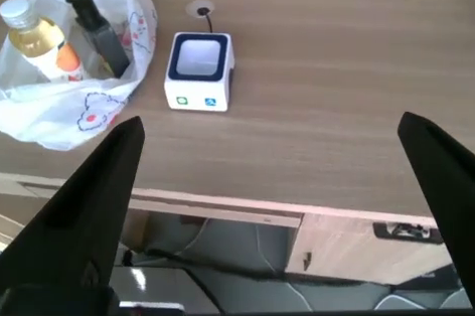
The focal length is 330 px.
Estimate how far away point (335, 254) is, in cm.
74.0
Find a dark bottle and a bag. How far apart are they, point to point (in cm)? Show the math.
Dark bottle: pixel (99, 32), depth ≈ 50.6 cm
Bag: pixel (54, 114), depth ≈ 46.0 cm
Gap in the image plane ≈ 13.7 cm
Depth gap = 50.6 − 46.0 = 4.6 cm
Distance = √(gap in the image plane² + depth gap²) = √(13.7² + 4.6²) = 14.5 cm
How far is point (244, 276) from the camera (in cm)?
106.6
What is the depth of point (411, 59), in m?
0.575
